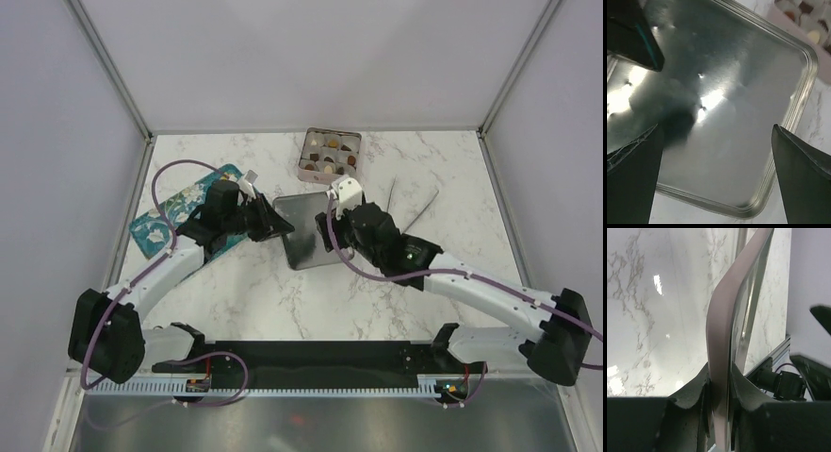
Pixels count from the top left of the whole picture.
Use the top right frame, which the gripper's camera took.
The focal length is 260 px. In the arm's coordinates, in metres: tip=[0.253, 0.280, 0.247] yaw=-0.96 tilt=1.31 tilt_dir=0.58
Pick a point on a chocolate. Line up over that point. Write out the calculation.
Chocolate: pixel (807, 7)
Where the gripper would land: (702, 165)
Offset right in the picture ≈ 0.201 m
Offset up in the picture ≈ 0.320 m
Picture right, in the arm's axes = (cos(yaw), sin(yaw)) = (cos(-0.96), sin(-0.96)) = (0.574, -0.819)
Picture up, in the arm's axes = (-sin(yaw), cos(yaw)) = (0.819, 0.574)
Move = offset right × picture right + offset up × picture up = 0.201 × (0.574, -0.819) + 0.320 × (0.819, 0.574) = (0.377, 0.019) m
Target = tip + move = (0.253, 0.280) + (0.377, 0.019) = (0.630, 0.299) m
Length of the move = √(0.377² + 0.019²) = 0.377 m
Lined up before the move (within 0.02 m)? 0.377 ≥ 0.02, so no
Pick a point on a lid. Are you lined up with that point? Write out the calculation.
Lid: pixel (727, 64)
Where the gripper would land: (702, 165)
Offset right in the picture ≈ 0.019 m
Offset up in the picture ≈ 0.090 m
Picture right, in the arm's axes = (cos(yaw), sin(yaw)) = (cos(-0.96), sin(-0.96)) = (0.574, -0.819)
Picture up, in the arm's axes = (-sin(yaw), cos(yaw)) = (0.819, 0.574)
Move = offset right × picture right + offset up × picture up = 0.019 × (0.574, -0.819) + 0.090 × (0.819, 0.574) = (0.085, 0.036) m
Target = tip + move = (0.253, 0.280) + (0.085, 0.036) = (0.338, 0.316) m
Length of the move = √(0.085² + 0.036²) = 0.092 m
Lined up (within 0.02 m)? 0.092 ≥ 0.02, so no
